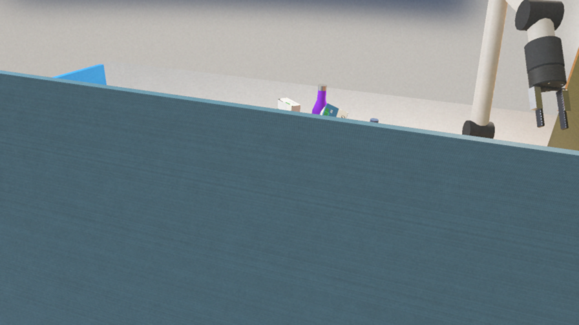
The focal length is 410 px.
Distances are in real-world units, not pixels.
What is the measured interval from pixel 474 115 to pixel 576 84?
0.28 meters

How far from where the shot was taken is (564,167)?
0.61 meters

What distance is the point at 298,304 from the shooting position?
877 mm

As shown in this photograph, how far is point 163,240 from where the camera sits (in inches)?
36.23

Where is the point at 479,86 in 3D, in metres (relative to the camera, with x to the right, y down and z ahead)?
(0.586, -0.237, 1.277)

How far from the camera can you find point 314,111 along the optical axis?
143.4 cm

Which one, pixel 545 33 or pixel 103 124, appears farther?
pixel 545 33

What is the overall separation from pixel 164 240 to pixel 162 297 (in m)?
0.18

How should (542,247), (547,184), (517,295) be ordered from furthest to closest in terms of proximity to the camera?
(517,295) → (542,247) → (547,184)

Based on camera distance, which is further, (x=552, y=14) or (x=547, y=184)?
(x=552, y=14)

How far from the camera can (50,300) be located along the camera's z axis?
1144mm

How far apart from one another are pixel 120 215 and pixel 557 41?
3.443ft

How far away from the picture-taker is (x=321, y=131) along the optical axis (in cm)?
70.2

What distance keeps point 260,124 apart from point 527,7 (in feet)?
2.30

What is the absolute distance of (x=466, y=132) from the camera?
1.31 m

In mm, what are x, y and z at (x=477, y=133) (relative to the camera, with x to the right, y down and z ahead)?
(587, -90, 1287)

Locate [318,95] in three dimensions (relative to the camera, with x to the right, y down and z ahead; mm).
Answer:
(99, -232, 1419)

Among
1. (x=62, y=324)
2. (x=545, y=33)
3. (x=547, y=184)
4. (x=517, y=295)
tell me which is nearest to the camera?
(x=547, y=184)

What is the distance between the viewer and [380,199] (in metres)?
0.72

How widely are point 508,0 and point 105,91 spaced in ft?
3.36

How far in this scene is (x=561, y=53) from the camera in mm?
918

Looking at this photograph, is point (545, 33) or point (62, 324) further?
point (62, 324)

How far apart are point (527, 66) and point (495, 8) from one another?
0.36 meters
